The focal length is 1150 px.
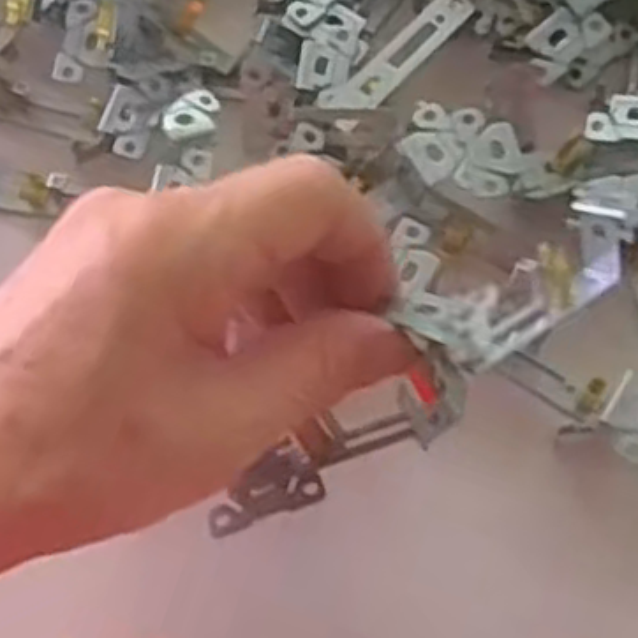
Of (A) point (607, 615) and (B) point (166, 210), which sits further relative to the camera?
(A) point (607, 615)

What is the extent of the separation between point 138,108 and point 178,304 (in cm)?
16.3

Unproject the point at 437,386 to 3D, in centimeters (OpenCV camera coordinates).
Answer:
(3.1, 1.7, 30.0)

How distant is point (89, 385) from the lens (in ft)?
0.823

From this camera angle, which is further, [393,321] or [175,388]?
[393,321]

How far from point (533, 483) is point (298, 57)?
0.552 ft

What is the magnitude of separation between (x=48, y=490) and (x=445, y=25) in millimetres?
230

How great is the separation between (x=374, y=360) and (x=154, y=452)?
0.213 feet

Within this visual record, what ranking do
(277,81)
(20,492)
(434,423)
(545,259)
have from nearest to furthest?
(20,492) → (434,423) → (545,259) → (277,81)

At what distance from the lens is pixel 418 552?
0.372m

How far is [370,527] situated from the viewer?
14.62 inches

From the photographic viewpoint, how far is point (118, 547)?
1.233 ft

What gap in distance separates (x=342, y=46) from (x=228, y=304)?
0.538 ft

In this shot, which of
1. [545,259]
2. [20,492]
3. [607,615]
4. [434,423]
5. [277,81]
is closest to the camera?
[20,492]

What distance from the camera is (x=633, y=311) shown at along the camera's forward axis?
15.51 inches

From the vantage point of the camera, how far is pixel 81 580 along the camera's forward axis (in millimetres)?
372

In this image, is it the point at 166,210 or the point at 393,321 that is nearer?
the point at 166,210

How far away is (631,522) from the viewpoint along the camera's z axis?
1.228 feet

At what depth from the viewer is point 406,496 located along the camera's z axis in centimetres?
37.4

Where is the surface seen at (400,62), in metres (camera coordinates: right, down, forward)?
(0.029, -0.090, 0.400)

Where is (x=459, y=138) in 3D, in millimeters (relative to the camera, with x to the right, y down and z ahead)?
(47, -60, 381)

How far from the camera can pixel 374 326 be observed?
0.296m

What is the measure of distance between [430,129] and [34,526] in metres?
0.193
